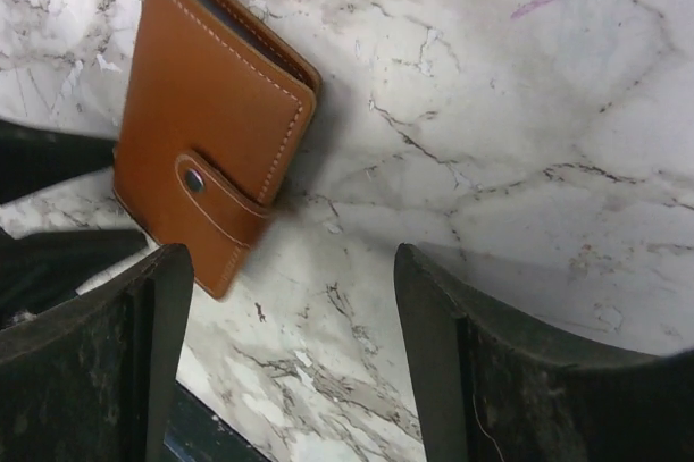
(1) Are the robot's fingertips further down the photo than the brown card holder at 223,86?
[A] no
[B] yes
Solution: [B]
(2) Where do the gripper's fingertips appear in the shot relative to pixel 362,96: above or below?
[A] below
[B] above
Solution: [A]
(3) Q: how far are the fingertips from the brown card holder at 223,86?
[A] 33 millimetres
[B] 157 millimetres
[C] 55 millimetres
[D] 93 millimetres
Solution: [C]
